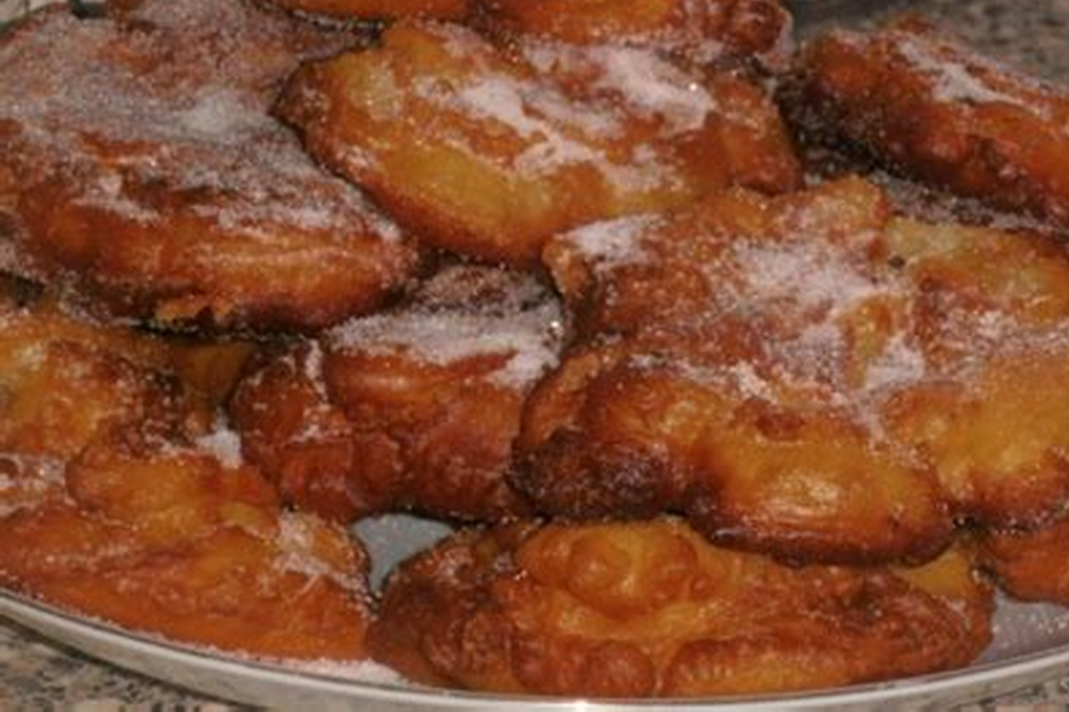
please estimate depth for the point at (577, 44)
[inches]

19.8 in.

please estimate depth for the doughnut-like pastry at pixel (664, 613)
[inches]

17.5 in.

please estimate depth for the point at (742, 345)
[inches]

17.8 in.

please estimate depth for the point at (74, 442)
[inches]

18.5 in.

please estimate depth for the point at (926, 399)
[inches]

17.8 in.

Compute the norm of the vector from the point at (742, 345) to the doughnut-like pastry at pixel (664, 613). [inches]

1.6 in.

